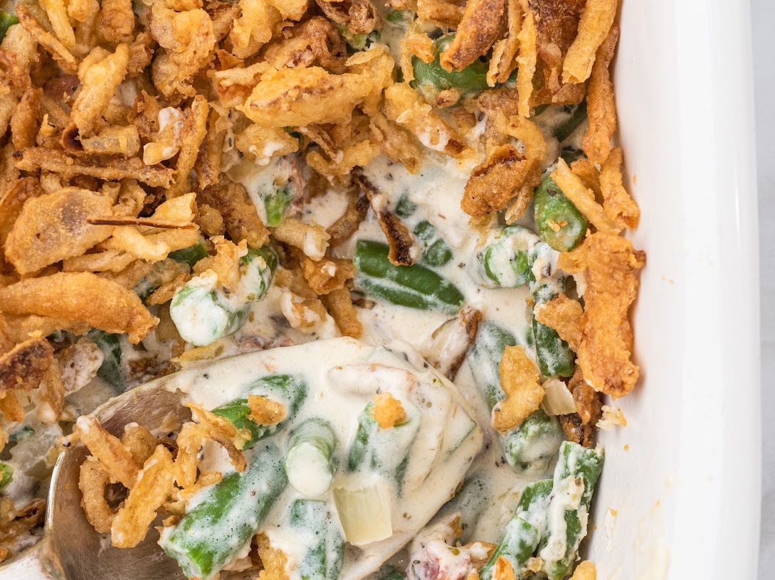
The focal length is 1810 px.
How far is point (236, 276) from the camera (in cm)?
34.8
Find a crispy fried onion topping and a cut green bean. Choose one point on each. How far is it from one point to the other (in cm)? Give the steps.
Crispy fried onion topping: at (607, 310), depth ≈ 33.4 cm
Cut green bean: at (226, 516), depth ≈ 33.9 cm
Offset in the image plane ≈ 8.0 cm
Depth offset = 33.9 - 33.4 = 0.5 cm
Total distance = √(offset in the image plane² + depth offset²) = √(8.0² + 0.5²) = 8.0 cm
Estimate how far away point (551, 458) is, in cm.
35.4
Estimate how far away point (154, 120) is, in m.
0.351
